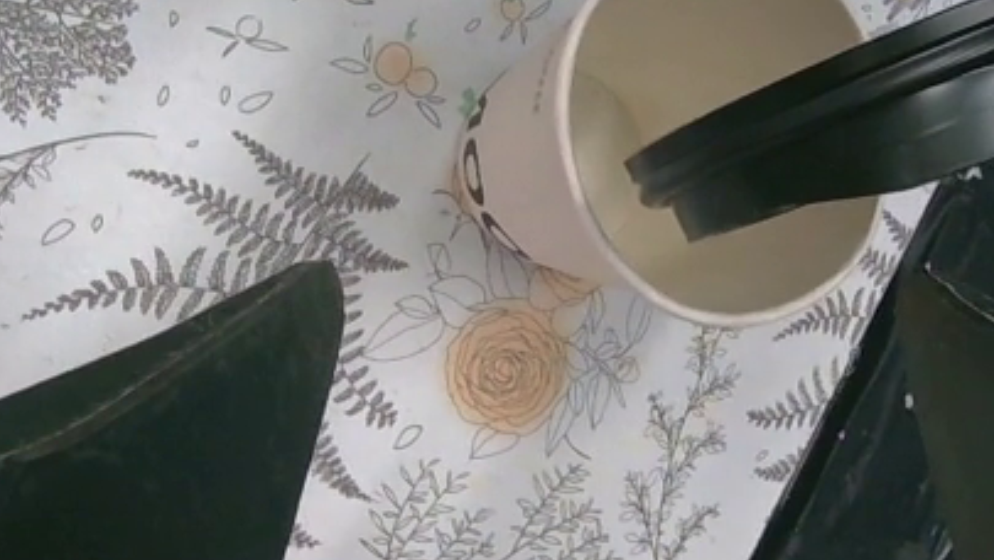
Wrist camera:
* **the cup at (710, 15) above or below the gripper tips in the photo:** above
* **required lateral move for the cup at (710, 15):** right
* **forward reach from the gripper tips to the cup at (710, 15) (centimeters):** 10.4
